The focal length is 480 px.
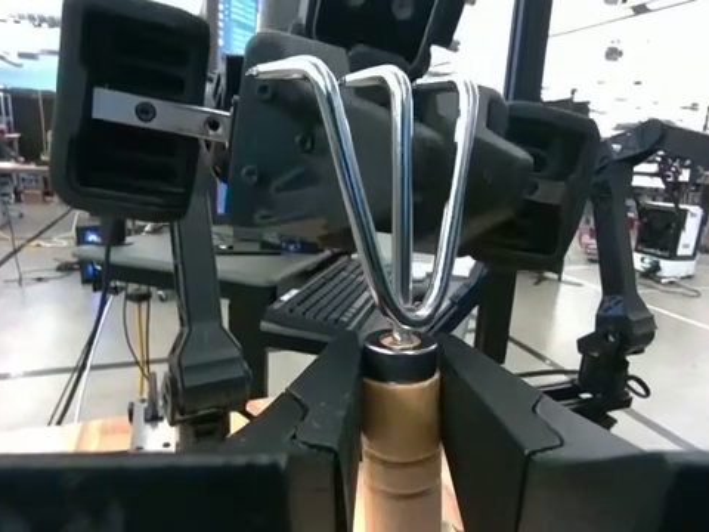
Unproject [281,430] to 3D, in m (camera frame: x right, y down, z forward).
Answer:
(-0.010, 0.022, 0.063)

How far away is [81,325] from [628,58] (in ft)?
17.098

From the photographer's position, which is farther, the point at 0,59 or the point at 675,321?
the point at 0,59

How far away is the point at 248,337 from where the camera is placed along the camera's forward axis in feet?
2.856

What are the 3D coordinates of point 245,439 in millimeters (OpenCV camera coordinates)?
(-14, 22, 61)

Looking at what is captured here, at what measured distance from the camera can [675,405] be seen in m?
2.543

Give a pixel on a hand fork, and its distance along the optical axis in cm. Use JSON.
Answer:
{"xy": [398, 192], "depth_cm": 9.8}

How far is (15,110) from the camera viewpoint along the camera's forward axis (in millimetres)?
4842

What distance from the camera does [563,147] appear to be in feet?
0.616

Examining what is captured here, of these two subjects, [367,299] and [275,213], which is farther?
[367,299]

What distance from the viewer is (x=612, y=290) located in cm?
69.6

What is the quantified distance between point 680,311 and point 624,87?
217.8 centimetres

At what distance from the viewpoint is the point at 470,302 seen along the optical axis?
59.7 cm

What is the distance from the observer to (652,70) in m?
4.505

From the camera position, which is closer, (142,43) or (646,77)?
(142,43)

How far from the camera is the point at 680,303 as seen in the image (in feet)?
14.149

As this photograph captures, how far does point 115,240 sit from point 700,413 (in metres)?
2.889

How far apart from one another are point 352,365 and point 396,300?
0.017 m
